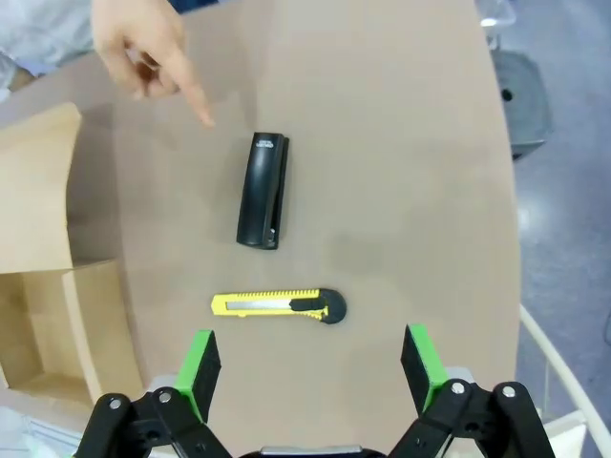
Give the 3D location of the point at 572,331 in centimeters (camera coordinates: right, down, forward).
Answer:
(118.2, 42.4, 116.8)

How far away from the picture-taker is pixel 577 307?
1.159 m

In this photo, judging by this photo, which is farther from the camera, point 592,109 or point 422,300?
point 592,109

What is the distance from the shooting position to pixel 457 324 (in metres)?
0.348

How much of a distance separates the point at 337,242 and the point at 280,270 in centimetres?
6.8

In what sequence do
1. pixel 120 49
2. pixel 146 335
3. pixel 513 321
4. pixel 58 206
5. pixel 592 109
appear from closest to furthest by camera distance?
pixel 120 49, pixel 58 206, pixel 513 321, pixel 146 335, pixel 592 109

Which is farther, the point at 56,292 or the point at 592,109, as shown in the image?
the point at 592,109

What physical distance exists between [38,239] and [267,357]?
30.4 centimetres

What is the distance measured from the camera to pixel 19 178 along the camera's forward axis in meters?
0.323

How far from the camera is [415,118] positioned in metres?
0.338

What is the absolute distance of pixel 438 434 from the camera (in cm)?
7.4

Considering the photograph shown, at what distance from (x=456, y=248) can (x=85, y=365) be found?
0.429 m

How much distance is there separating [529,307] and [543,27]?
1249 millimetres

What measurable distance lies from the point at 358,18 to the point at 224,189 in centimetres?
24.8

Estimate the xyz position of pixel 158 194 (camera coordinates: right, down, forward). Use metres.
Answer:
(-0.174, -0.049, 0.378)

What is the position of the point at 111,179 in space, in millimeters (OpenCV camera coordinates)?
(-246, -71, 386)

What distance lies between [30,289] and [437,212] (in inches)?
23.34

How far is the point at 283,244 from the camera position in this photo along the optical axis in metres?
0.365

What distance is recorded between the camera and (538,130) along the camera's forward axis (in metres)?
1.015

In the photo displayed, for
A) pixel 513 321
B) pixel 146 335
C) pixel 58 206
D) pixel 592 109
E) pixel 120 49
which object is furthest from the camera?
pixel 592 109

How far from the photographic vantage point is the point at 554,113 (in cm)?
111.5

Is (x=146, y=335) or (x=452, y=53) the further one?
(x=146, y=335)

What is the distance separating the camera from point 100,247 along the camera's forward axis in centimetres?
39.4
